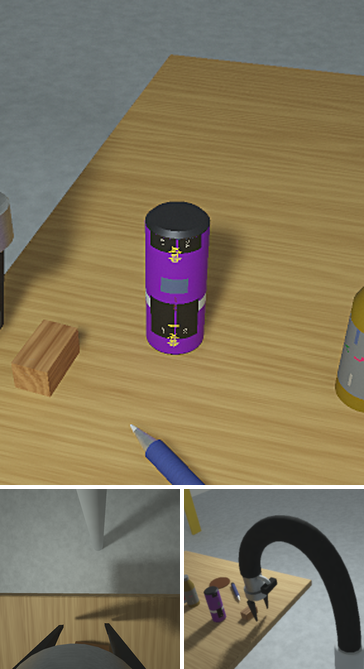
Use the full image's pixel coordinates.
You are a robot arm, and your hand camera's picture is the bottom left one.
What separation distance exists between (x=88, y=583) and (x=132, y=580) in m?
0.415

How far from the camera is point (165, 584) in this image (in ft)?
2.988

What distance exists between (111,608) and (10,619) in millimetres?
187

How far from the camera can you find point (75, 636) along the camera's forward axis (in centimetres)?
17.7

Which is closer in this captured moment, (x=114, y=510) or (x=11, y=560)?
(x=114, y=510)

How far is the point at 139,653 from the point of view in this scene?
16.7 cm

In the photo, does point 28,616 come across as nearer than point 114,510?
Yes

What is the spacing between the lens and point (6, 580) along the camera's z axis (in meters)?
1.078

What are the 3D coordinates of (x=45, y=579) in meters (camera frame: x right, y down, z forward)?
(-0.449, 0.005, 1.030)

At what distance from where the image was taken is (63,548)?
3.253ft

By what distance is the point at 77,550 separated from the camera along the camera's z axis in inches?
38.53

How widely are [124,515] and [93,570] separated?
561 millimetres

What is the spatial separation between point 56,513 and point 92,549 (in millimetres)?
492

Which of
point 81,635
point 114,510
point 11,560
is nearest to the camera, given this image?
point 81,635

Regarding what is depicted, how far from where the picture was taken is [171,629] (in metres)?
0.159

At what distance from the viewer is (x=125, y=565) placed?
3.079 feet

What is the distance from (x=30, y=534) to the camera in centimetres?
102.0

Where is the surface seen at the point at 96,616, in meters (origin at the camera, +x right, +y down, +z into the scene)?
(0.011, 0.063, 0.171)

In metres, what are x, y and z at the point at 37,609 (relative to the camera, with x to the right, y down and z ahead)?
(-0.093, 0.054, 0.182)

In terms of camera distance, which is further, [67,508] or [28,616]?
[67,508]

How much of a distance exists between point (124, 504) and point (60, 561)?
78.5 cm

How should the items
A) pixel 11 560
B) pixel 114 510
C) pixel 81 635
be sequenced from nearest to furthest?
1. pixel 81 635
2. pixel 114 510
3. pixel 11 560

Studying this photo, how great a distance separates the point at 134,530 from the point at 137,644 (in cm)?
97.5
